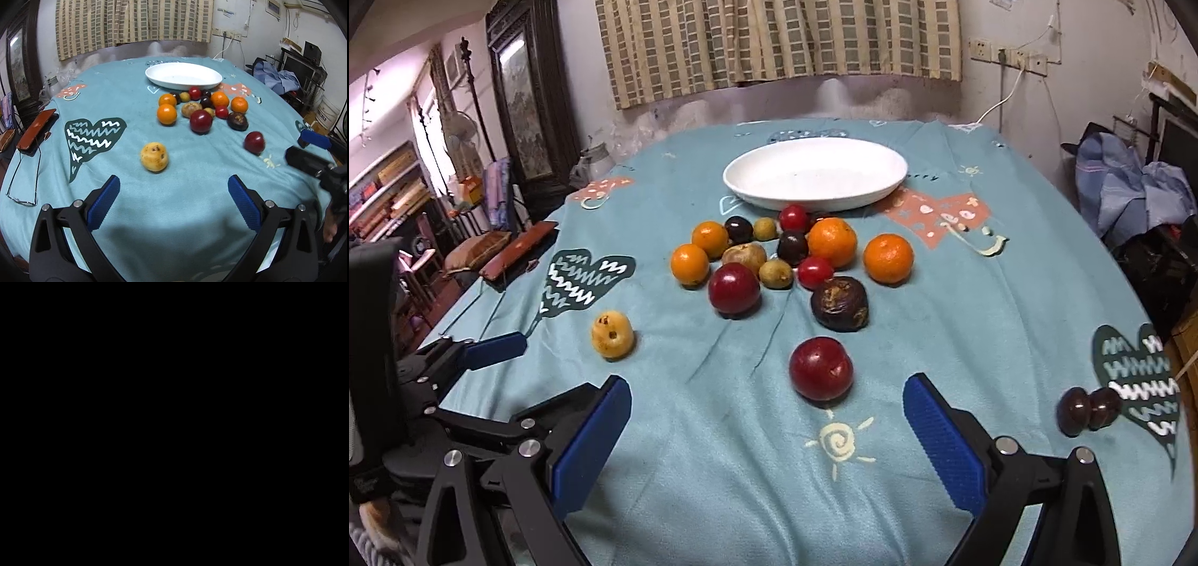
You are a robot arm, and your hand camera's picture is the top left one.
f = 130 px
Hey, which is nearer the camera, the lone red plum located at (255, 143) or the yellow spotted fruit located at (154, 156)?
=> The yellow spotted fruit sits closer.
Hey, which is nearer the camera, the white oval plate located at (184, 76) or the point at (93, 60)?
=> The white oval plate located at (184, 76) sits closer.
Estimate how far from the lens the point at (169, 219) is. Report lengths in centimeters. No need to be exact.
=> Maybe 13 cm.
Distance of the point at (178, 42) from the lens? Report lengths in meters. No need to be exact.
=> Roughly 1.01 m from the viewpoint.
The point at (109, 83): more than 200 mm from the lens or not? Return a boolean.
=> True
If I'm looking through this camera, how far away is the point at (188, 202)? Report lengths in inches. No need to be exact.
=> That's 6 in.
